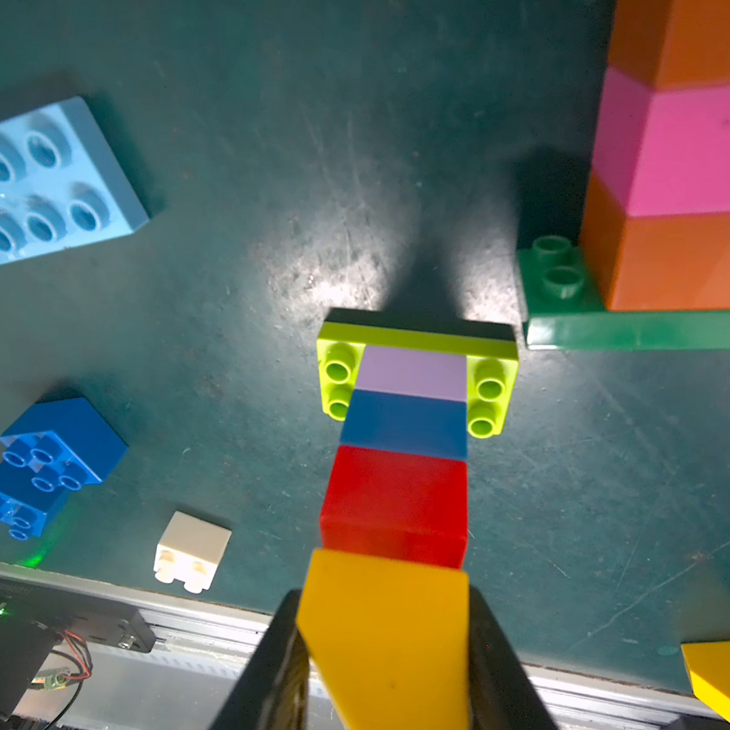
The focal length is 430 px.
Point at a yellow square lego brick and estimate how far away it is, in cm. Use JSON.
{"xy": [342, 341], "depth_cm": 12.1}
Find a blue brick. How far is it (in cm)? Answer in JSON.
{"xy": [21, 191], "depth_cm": 11.4}
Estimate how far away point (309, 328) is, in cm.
14.1
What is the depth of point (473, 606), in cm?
8.7
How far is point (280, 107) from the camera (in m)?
0.103
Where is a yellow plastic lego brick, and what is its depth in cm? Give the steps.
Pixel: (380, 610)
Edge pixels: (310, 654), (466, 654)
Size in pixels = 466 - 310 = 156 px
True size ~ 2.7 cm
Depth = focal length * true size / size in pixels = 430 * 2.7 / 156 = 7.4 cm
